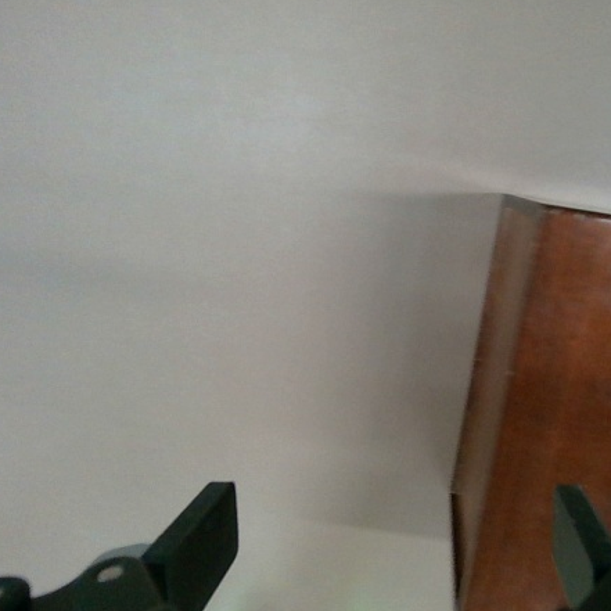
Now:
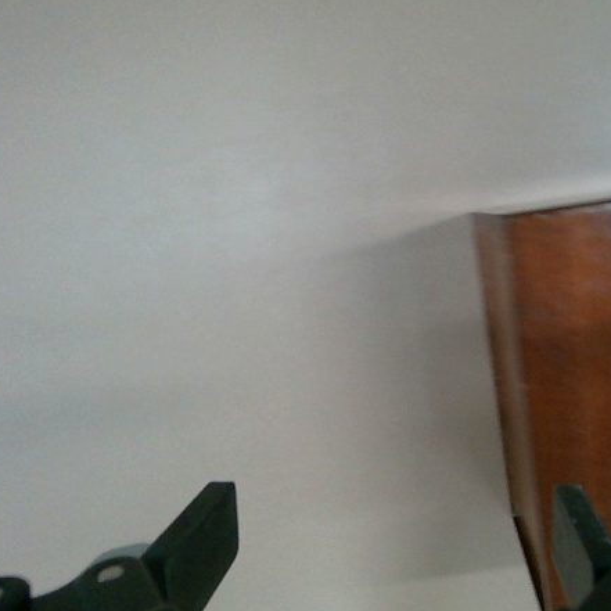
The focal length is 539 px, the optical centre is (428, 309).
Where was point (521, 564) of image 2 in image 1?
[446, 538]
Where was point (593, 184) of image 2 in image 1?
out of view
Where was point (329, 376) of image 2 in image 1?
[317, 308]
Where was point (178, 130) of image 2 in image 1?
[240, 20]
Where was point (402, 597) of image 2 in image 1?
[323, 536]
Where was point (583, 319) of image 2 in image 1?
[586, 327]
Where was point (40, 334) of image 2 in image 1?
[44, 181]
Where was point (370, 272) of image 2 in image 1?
[388, 220]
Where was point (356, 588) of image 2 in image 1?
[283, 515]
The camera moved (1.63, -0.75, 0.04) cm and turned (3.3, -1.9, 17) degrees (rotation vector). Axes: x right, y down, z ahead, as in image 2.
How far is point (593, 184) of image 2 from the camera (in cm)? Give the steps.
Same point in image 1: out of view, so can't triangulate
Depth ≈ 54.0 cm
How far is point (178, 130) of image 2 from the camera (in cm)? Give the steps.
Same point in image 1: (240, 20)
Lens distortion: small
Without the rotation = (240, 20) rotated by (-3.3, 1.9, -17) degrees = (195, 123)
Disparity in x = 195 - 178 = 17 px
Pixels from centre = 195 - 428 = -233 px
Depth = (focal length · move right - pixels from centre · move ahead) / disparity = (539 · 1.63 - (-233) · 0.04) / 17 = (878.57 - (-9.32)) / 17 = 887.89 / 17 = 52.2 cm
